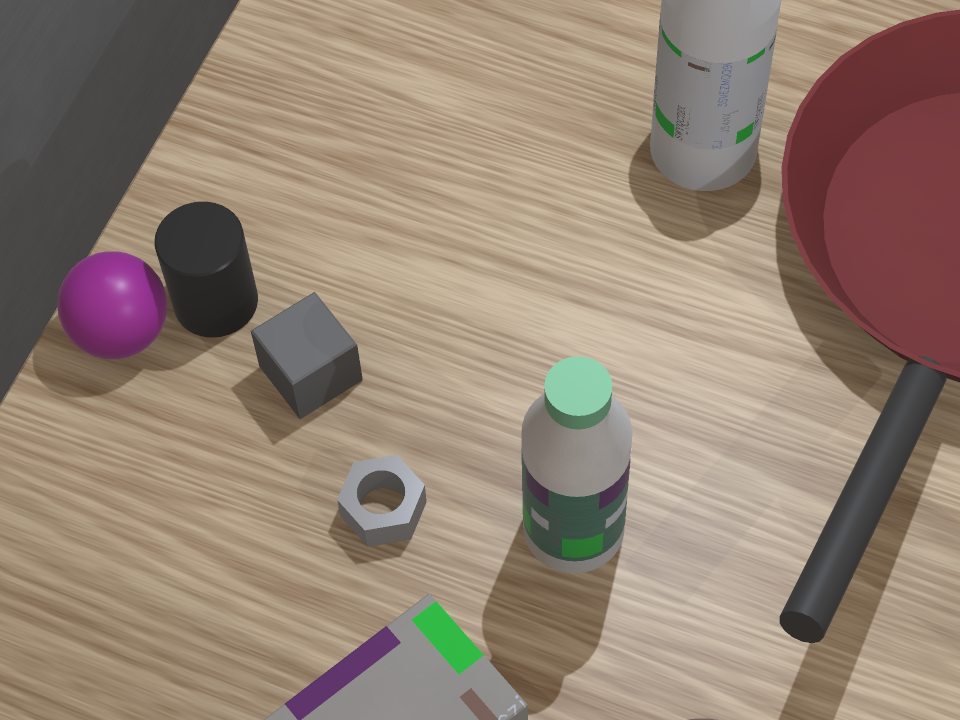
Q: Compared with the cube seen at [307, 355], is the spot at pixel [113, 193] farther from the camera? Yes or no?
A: Yes
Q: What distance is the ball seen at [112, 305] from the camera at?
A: 1.048 meters
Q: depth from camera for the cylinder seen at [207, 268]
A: 1.044 meters
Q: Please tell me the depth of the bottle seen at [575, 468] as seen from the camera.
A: 0.931 meters
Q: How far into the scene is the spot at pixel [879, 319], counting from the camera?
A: 1.088 meters
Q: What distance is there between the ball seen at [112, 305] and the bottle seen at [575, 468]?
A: 0.270 meters
